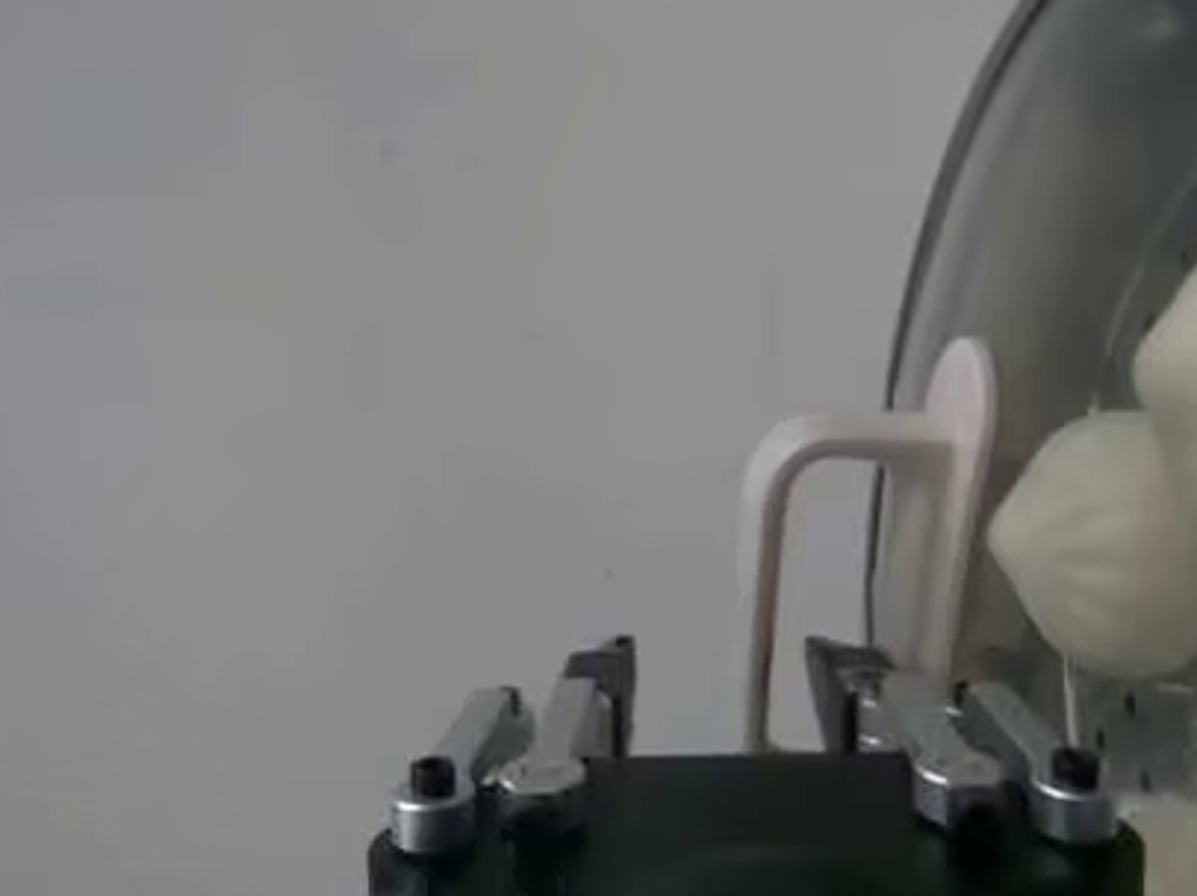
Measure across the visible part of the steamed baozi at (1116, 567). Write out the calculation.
Physical size ≈ 7.1 cm
Edge pixels: (1044, 442), (1174, 667)
Apparent size = sqrt((1174 - 1044)^2 + (667 - 442)^2) = 260 px
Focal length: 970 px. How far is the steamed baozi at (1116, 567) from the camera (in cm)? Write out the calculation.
Depth = focal length * physical size / apparent size = 970 * 7.1 / 260 = 26.5 cm
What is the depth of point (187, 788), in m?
0.59
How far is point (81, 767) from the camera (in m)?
0.59
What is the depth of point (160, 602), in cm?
57.1
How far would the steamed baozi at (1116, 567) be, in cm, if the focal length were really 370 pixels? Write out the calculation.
Depth = focal length * physical size / apparent size = 370 * 7.1 / 260 = 10.1 cm
